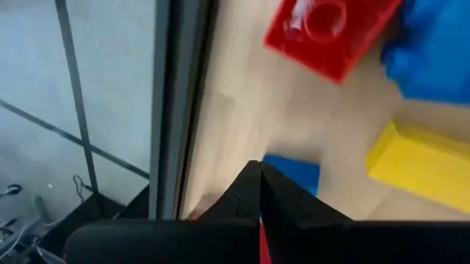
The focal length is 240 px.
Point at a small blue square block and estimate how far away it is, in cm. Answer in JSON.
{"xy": [301, 171], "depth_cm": 12.5}
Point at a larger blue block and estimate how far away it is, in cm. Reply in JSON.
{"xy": [427, 58], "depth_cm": 6.2}
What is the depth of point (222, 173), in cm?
15.7
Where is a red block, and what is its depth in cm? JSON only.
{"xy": [324, 37], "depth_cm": 7.6}
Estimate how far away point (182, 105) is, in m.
0.117
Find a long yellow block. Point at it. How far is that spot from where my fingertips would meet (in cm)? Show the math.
Where the fingertips would meet: pixel (259, 175), depth ≈ 11.0 cm
Long yellow block: pixel (418, 160), depth ≈ 9.3 cm
Forward = object depth − fingertip depth = 9.3 − 11.0 = -1.7 cm
Right of the fingertips ≈ 6.2 cm
Down from the fingertips ≈ -0.8 cm
Distance = √(forward² + right² + down²) = √((-1.7)² + 6.2² + (-0.8)²) = 6.5 cm
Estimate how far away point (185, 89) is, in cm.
11.1
